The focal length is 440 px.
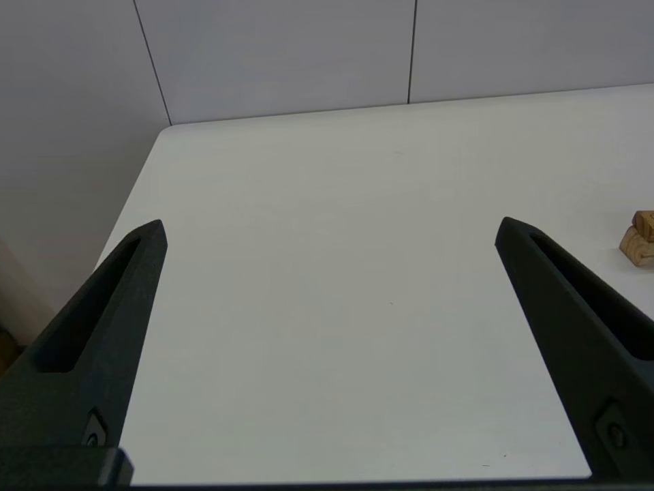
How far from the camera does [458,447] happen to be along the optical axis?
31.5 cm

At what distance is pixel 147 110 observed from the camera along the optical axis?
71.1 centimetres

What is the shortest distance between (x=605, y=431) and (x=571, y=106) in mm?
747

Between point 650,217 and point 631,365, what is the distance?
43.1 centimetres

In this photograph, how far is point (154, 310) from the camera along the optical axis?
41.7cm

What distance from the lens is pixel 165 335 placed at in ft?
1.30

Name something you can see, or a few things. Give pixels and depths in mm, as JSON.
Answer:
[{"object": "arched block", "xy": [637, 250], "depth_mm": 434}]

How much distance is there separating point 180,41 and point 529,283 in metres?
0.67

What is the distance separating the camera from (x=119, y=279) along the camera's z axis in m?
0.10

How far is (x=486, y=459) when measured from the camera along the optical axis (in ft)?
1.01

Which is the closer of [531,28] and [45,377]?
[45,377]

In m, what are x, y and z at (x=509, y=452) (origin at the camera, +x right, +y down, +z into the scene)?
(0.128, 0.145, 0.311)

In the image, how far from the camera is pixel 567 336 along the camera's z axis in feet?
0.30

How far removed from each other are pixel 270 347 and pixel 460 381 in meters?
0.16

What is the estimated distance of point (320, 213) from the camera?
52.4cm

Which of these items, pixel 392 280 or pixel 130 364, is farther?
pixel 392 280

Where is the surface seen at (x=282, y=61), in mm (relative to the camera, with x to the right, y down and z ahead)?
(-69, -282, 671)

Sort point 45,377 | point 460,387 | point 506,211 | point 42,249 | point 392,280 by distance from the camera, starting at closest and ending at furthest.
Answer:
point 45,377 < point 460,387 < point 392,280 < point 506,211 < point 42,249
